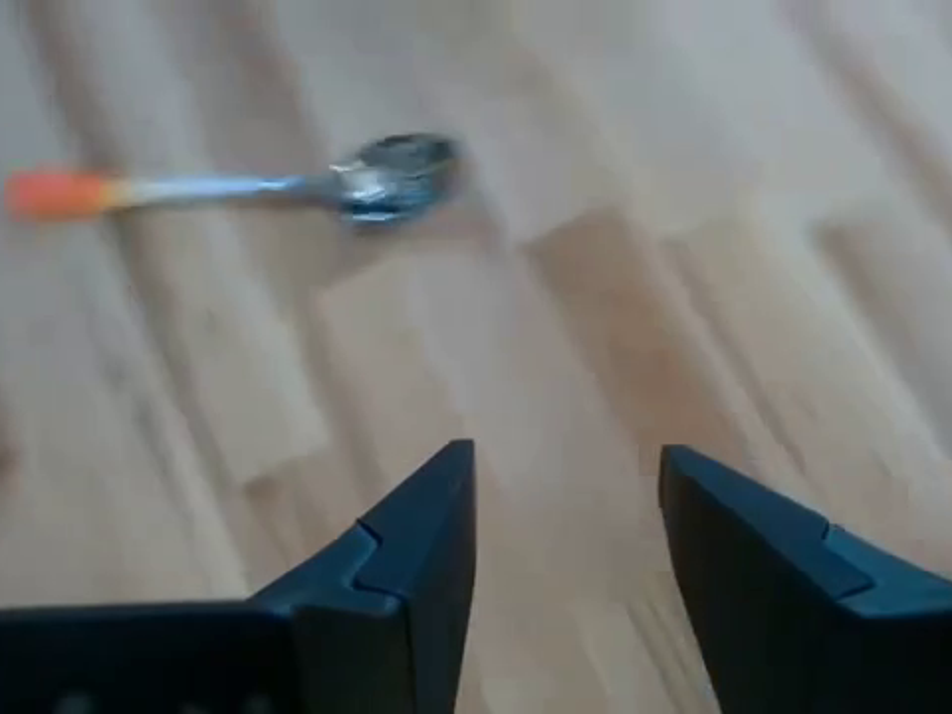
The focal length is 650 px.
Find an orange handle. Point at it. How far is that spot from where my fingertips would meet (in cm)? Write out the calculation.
Where the fingertips would meet: at (585, 468), depth: about 10.9 cm
Orange handle: at (50, 195), depth: about 23.5 cm
Forward = object depth - fingertip depth = 23.5 - 10.9 = 12.6 cm
Right of the fingertips: about -18.5 cm
Down from the fingertips: about -7.9 cm
Total distance = sqrt(forward^2 + right^2 + down^2) = sqrt(12.6^2 + (-18.5)^2 + (-7.9)^2) = 23.7 cm
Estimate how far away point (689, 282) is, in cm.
22.4
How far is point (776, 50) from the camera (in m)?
0.241
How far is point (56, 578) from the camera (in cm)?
21.0
